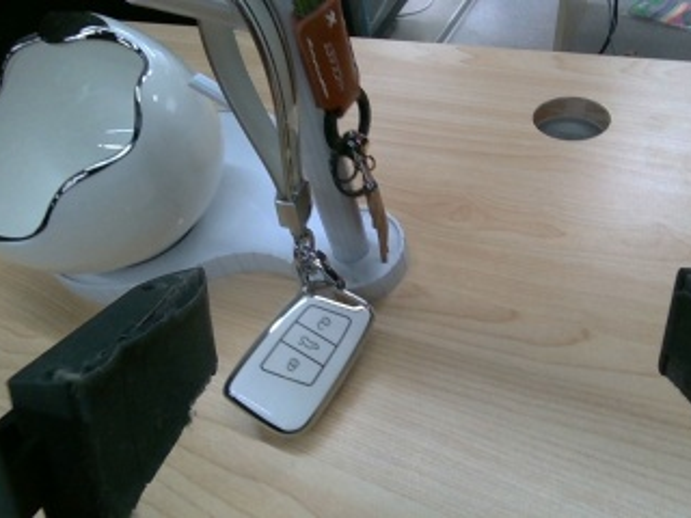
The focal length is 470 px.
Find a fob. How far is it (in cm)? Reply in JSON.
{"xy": [286, 378], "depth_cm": 19.5}
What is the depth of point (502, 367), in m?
0.210
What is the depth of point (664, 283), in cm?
22.6
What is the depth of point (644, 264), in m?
0.234
